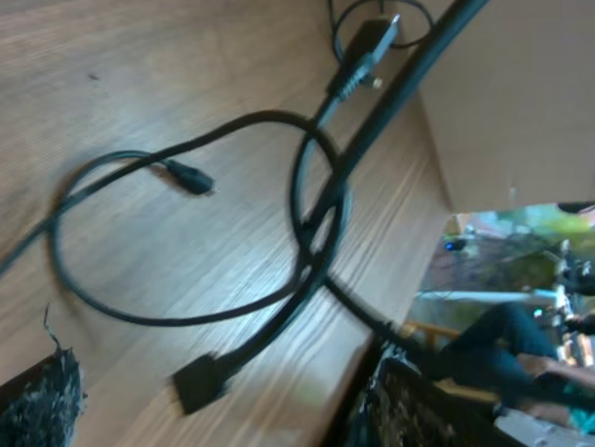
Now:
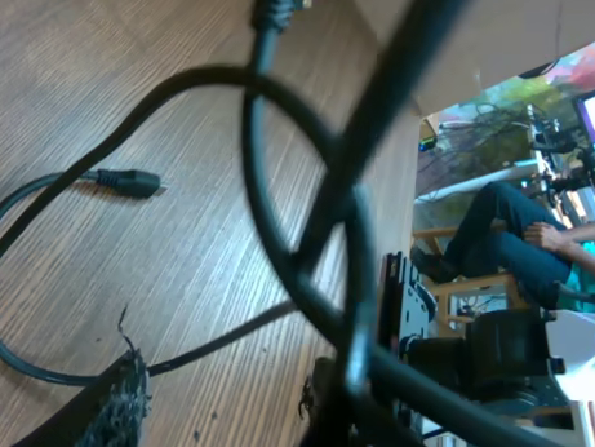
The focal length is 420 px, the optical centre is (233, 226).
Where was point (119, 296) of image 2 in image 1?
[152, 262]
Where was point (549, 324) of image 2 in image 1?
[499, 420]
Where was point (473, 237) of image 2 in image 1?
[473, 346]
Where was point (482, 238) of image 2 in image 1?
[481, 350]
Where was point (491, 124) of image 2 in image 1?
[522, 246]
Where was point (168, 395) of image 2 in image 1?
[161, 355]
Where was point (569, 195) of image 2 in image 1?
[582, 339]
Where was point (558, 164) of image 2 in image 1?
[578, 304]
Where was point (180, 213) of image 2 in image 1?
[218, 216]
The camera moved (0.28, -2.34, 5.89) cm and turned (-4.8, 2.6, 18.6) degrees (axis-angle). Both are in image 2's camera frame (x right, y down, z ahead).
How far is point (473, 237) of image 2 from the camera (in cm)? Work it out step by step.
Same point in image 1: (473, 346)
Lens distortion: small
Without the rotation = (473, 346) rotated by (4.8, -2.6, -18.6) degrees = (465, 231)
Shift in x = 465 - 473 = -8 px, too small to triangulate
Depth: about 175.1 cm
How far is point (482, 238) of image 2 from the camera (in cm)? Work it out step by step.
Same point in image 1: (481, 350)
Lens distortion: small
Without the rotation = (481, 350) rotated by (4.8, -2.6, -18.6) degrees = (473, 232)
Shift in x = 473 - 482 = -9 px, too small to triangulate
Depth: about 170.0 cm
